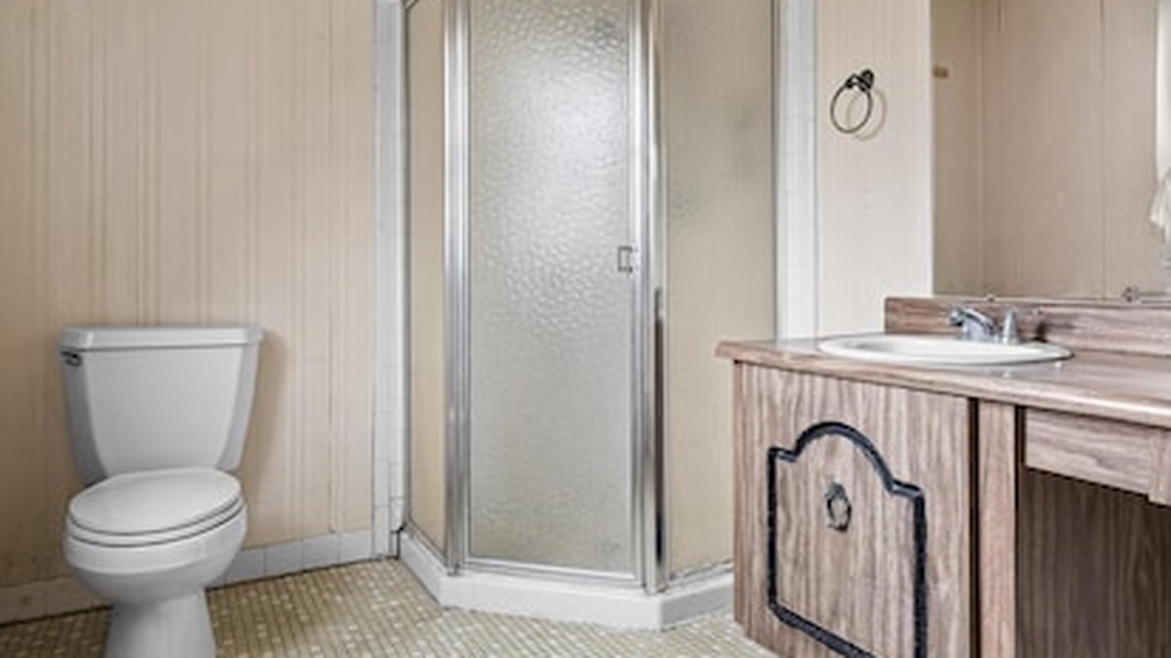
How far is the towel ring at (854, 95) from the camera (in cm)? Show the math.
Opposite edges: (859, 69), (859, 136)
True size ≈ 18.1 cm
Apparent size = 136 - 69 = 67 px
Focal length ≈ 800 px
Distance = focal length × true size / apparent size = 800 × 18.1 / 67 = 216.1 cm
